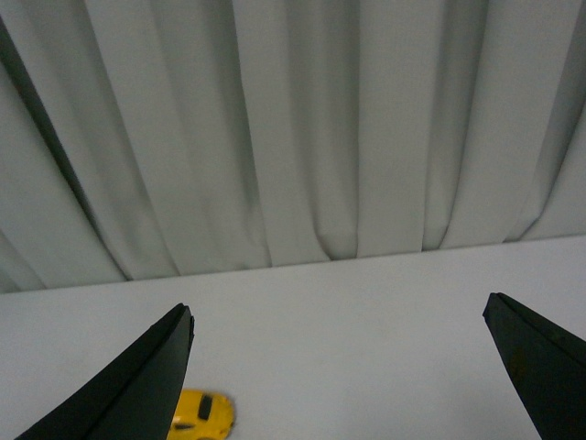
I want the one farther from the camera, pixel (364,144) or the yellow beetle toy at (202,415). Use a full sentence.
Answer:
Comparing pixel (364,144) with the yellow beetle toy at (202,415), the object at greater depth is pixel (364,144).
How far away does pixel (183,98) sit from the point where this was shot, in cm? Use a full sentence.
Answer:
From the viewpoint of this photo, pixel (183,98) is 39.0cm away.
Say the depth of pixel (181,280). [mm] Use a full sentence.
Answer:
The range from the camera to pixel (181,280) is 560mm.
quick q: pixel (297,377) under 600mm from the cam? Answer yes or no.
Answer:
yes
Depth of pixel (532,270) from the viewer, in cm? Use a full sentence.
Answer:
Pixel (532,270) sits 49.4cm from the camera.
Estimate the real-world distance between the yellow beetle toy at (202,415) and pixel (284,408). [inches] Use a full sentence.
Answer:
The Euclidean distance from the yellow beetle toy at (202,415) to pixel (284,408) measures 3.2in.
